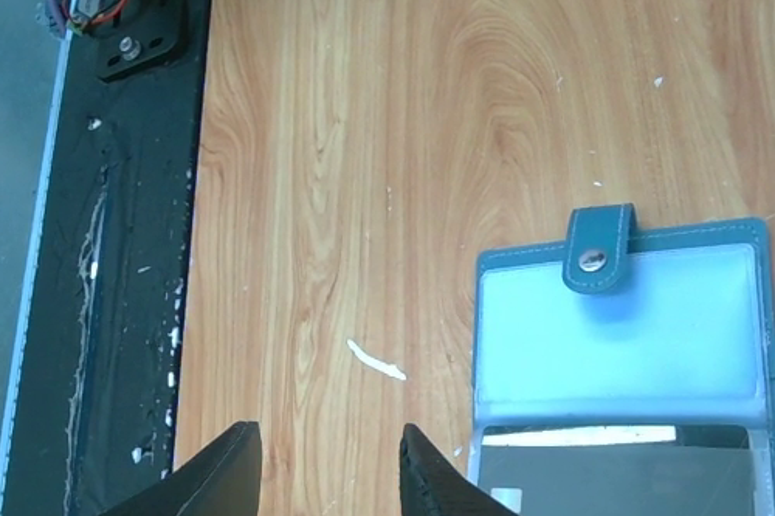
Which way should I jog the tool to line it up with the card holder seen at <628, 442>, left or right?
Right
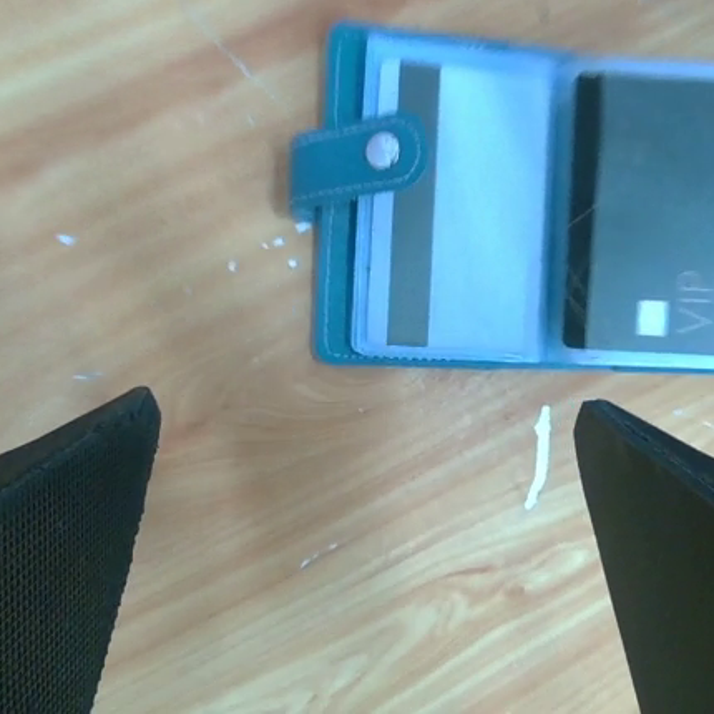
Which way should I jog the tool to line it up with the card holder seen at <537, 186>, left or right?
Right
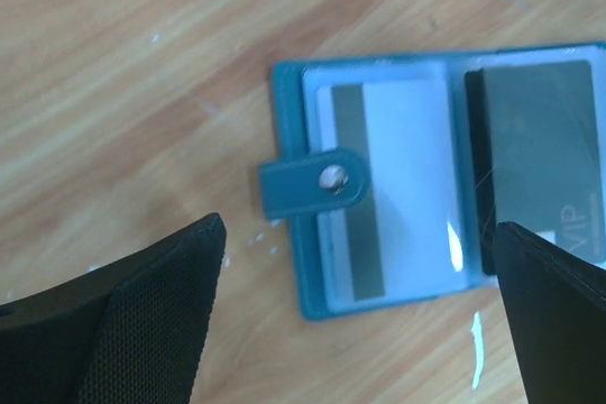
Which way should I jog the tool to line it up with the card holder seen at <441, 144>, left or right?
Right
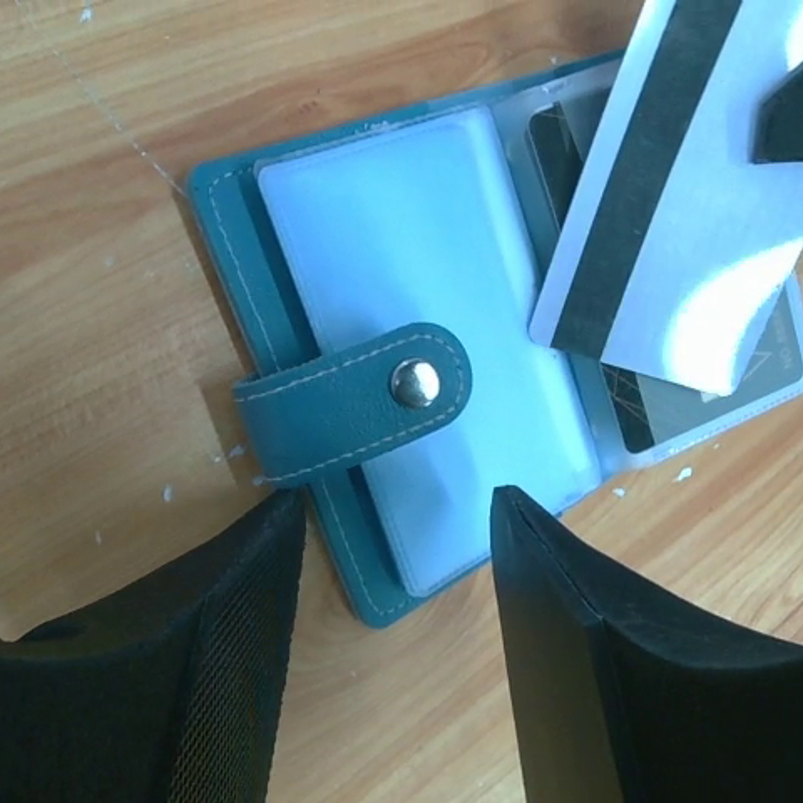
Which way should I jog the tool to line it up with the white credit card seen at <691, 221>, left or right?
Right
